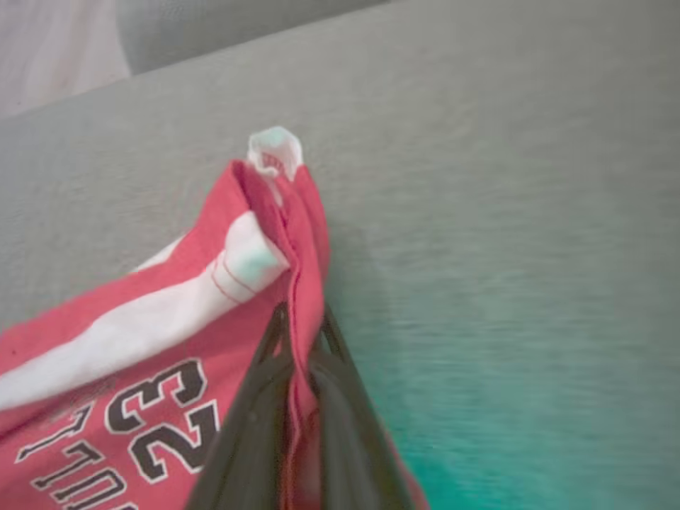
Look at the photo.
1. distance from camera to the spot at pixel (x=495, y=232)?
About 11 centimetres
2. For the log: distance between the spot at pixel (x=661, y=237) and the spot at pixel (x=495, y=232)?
About 4 centimetres
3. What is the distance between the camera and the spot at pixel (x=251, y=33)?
About 31 centimetres
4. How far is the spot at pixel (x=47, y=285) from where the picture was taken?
About 14 centimetres
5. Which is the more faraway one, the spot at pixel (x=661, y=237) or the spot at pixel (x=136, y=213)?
The spot at pixel (x=136, y=213)
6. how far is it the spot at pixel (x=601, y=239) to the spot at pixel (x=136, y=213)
About 17 centimetres
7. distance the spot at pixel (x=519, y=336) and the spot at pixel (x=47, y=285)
About 19 centimetres
